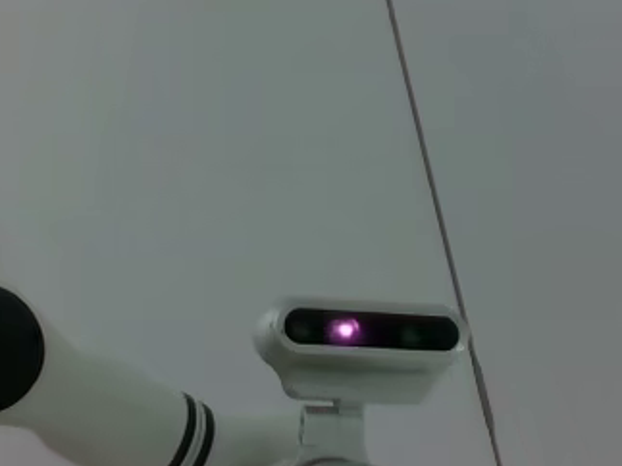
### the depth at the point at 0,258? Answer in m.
Roughly 0.800 m from the viewpoint.

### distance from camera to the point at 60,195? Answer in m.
Maybe 0.803 m.

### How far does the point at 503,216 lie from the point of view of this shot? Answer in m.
I'd say 0.828 m.

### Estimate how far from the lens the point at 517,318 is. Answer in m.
Maybe 0.829 m.

